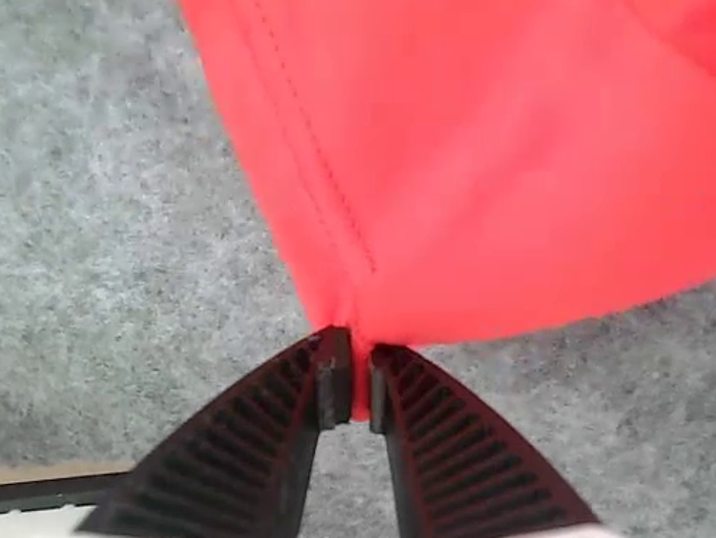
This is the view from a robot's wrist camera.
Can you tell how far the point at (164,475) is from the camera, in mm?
I'd estimate 91 mm.
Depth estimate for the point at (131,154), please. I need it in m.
0.154 m or so.
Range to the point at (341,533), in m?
Its depth is about 0.201 m.
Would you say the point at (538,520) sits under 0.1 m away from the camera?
yep
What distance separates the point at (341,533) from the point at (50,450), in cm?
roughly 8.8 cm
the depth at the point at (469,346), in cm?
17.4 cm.
